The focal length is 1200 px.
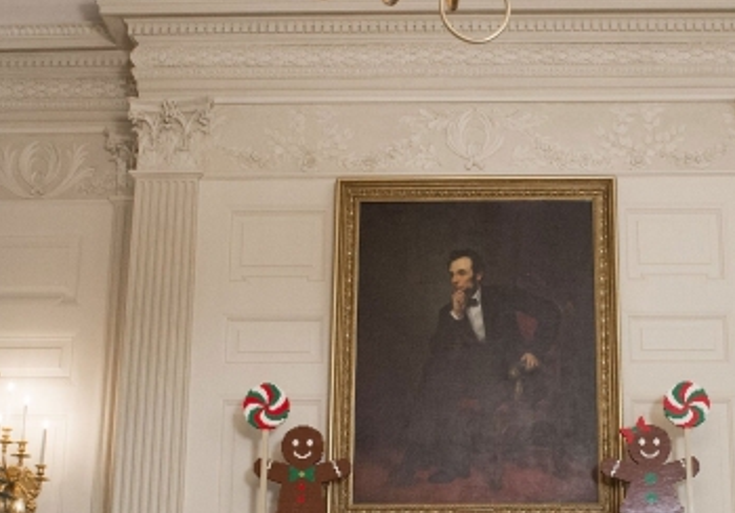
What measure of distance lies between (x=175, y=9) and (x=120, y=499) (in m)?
2.71

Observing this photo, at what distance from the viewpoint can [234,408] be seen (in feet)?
21.3

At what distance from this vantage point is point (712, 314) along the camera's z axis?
21.1ft

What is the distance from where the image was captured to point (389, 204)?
6.77m

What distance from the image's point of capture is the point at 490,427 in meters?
6.27

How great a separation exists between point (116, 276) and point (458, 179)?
6.74 ft

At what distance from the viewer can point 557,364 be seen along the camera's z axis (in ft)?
20.8

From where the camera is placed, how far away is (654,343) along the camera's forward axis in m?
6.39

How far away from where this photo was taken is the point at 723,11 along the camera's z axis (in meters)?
6.71

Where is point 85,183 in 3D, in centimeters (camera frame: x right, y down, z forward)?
(-166, -41, 731)

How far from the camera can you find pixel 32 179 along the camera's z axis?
737 centimetres

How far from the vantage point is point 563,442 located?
6.20m

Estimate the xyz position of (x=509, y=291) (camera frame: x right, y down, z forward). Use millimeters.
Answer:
(775, 191, 6532)

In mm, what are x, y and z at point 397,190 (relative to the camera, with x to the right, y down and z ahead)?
(175, -361, 6771)

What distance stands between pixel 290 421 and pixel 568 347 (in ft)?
5.05

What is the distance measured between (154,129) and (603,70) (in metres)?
2.55

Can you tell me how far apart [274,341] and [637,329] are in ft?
6.49

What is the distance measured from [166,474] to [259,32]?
253 centimetres
